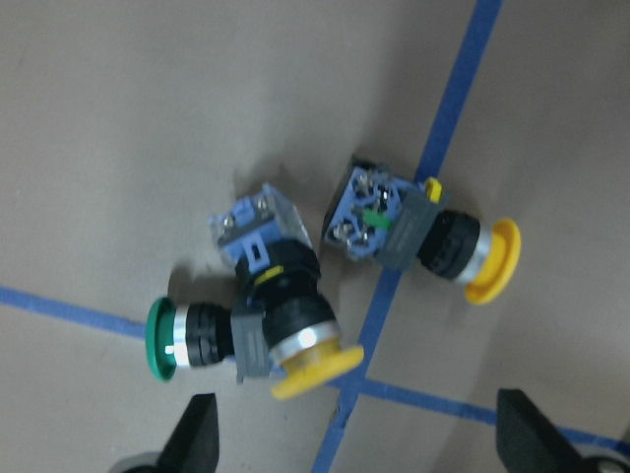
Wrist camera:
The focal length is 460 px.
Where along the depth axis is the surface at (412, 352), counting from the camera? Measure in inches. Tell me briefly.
The distance from the camera to the surface at (412, 352) is 9.2in.
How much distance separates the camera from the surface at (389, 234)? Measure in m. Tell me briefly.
Relative to the camera, the surface at (389, 234) sits at a depth of 0.204m.
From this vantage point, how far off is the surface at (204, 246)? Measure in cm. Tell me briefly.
Measured from the camera, the surface at (204, 246) is 21.9cm away.
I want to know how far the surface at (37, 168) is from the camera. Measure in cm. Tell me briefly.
The z-distance from the camera to the surface at (37, 168) is 20.8cm.
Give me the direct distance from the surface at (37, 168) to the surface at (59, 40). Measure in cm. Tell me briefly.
Measured point to point, the surface at (37, 168) and the surface at (59, 40) are 5.7cm apart.
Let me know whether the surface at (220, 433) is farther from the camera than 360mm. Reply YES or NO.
NO
